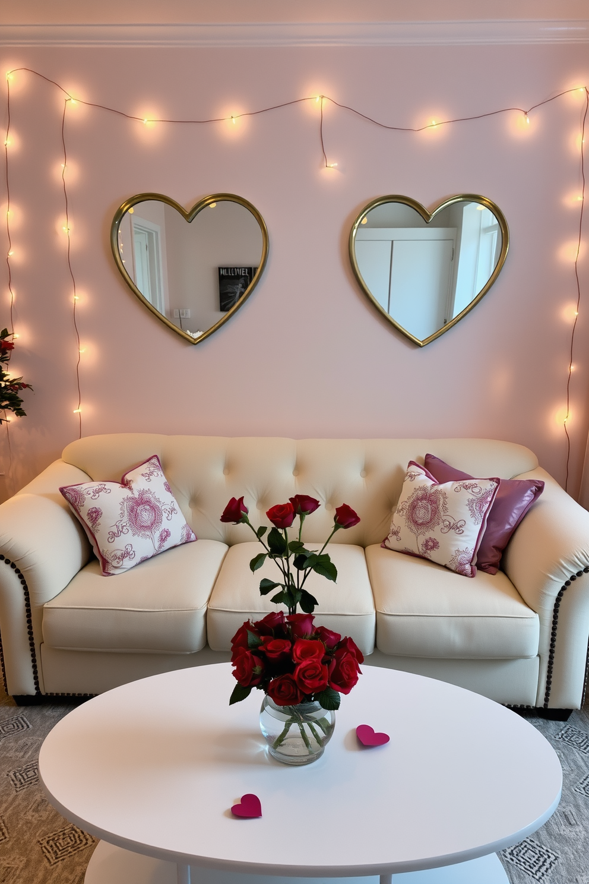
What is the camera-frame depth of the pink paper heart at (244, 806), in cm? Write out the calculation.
Edges: (230, 809), (261, 809)
Physical size parallel to the image plane ≈ 6.2 cm
Size in the image = 261 − 230 = 31 px
Focal length ≈ 610 px
Depth = focal length × physical size ÷ size in the image = 610 × 6.2 ÷ 31 = 122.0 cm
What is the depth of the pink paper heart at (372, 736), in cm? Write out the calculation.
Edges: (356, 726), (388, 742)
Physical size parallel to the image plane ≈ 8.0 cm
Size in the image = √((388 − 356)² + (742 − 726)²) = 36 px
Depth = focal length × physical size ÷ size in the image = 610 × 8.0 ÷ 36 = 135.6 cm
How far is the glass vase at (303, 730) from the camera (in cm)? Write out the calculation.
Edges: (259, 721), (335, 721)
Physical size parallel to the image plane ≈ 16.6 cm
Size in the image = 335 − 259 = 76 px
Depth = focal length × physical size ÷ size in the image = 610 × 16.6 ÷ 76 = 133.2 cm
